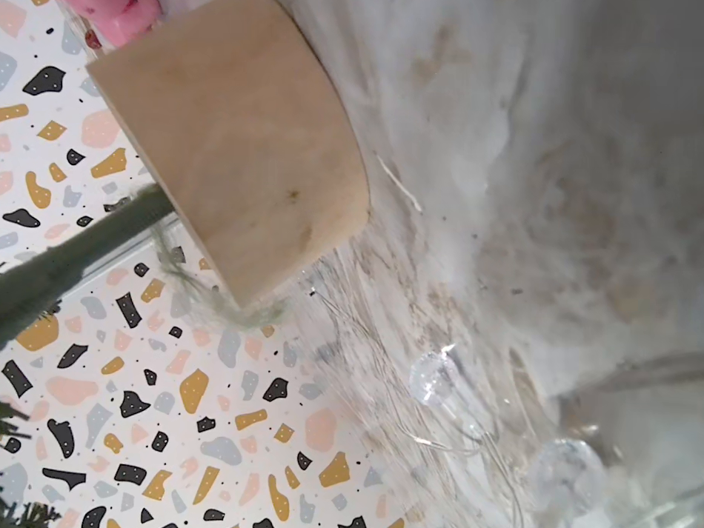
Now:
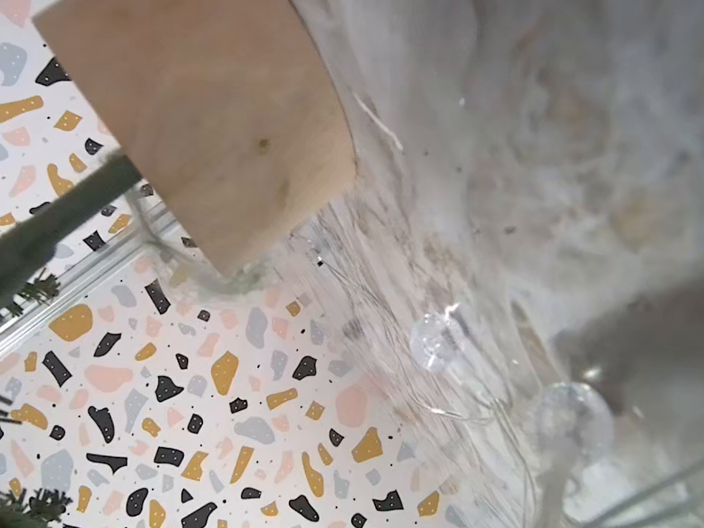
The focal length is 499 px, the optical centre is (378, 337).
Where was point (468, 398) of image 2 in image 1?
[453, 430]
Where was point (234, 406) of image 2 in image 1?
[202, 425]
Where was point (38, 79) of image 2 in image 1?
[26, 88]
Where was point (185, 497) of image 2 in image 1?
[145, 517]
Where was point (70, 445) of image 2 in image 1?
[25, 459]
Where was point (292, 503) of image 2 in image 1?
[255, 527]
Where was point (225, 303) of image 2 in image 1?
[198, 320]
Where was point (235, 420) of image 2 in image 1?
[201, 440]
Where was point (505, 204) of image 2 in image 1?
[515, 270]
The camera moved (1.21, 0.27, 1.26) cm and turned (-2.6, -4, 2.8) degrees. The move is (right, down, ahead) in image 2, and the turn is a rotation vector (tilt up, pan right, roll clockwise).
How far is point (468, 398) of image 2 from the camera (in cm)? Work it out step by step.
Match in image 1: (453, 430)
Lens distortion: small
Without the rotation = (453, 430) rotated by (2.6, 4, -2.8) degrees = (492, 403)
Parallax in x = 492 - 468 = 24 px
Pixels from centre = 492 - 378 = 114 px
Depth = (focal length × move right - pixels from centre × move ahead) / parallax = (499 × 1.21 - 114 × 1.26) / 24 = (603.79 - 143.64) / 24 = 460.15 / 24 = 19.2 cm
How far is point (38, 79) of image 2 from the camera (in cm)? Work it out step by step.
Match in image 1: (26, 88)
Lens distortion: small, but non-square pixels can throw off triangulation
Estimated depth ≈ 52.5 cm
